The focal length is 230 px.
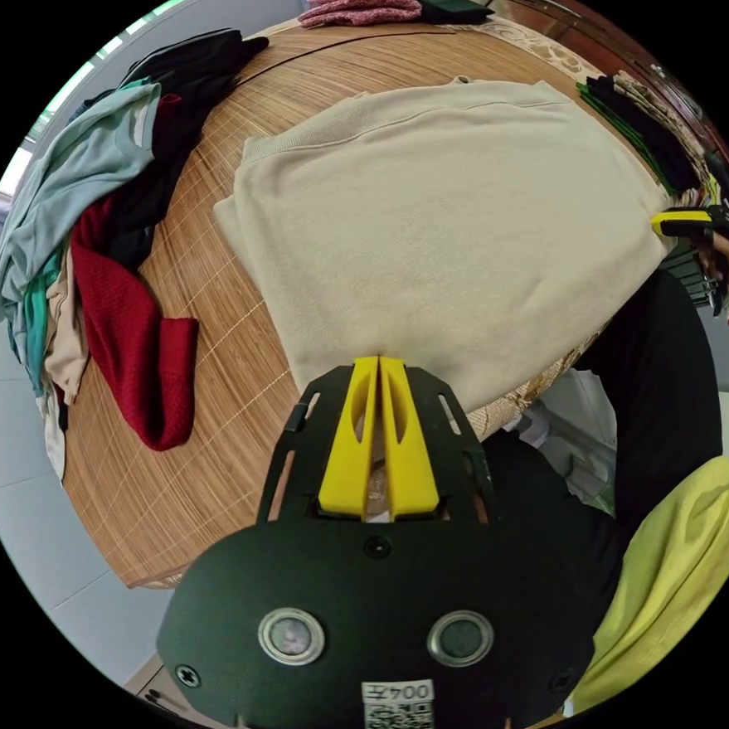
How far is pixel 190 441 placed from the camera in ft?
0.751

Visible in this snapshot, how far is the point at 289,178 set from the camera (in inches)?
7.56

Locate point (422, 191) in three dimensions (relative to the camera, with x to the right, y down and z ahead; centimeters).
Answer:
(5.0, -15.6, 17.2)

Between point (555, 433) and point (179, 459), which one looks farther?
point (555, 433)

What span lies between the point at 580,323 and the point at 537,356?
0.061m

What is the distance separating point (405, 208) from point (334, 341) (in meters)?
0.130

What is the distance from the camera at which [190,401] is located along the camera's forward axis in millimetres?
222

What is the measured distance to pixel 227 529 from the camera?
0.222 meters

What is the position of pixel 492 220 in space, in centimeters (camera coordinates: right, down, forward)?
(10.8, -12.5, 16.0)

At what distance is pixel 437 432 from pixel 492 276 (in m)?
0.140

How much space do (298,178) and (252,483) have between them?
1.059 ft

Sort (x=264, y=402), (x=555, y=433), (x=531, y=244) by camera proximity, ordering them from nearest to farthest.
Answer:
(x=531, y=244), (x=264, y=402), (x=555, y=433)

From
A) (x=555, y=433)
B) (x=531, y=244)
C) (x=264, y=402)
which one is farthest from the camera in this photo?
(x=555, y=433)

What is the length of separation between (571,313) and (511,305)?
6.5 centimetres

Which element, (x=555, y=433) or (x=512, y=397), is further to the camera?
(x=555, y=433)

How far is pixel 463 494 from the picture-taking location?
6.1 cm

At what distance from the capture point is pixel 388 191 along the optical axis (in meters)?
0.177

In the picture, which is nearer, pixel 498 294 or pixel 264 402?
pixel 498 294

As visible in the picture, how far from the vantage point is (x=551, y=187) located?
0.496ft

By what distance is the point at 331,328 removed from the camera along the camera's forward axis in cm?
17.5

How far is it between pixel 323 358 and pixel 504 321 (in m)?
0.140

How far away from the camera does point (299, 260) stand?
0.182 metres

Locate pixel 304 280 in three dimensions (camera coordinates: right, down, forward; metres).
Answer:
(-0.049, -0.068, 0.180)
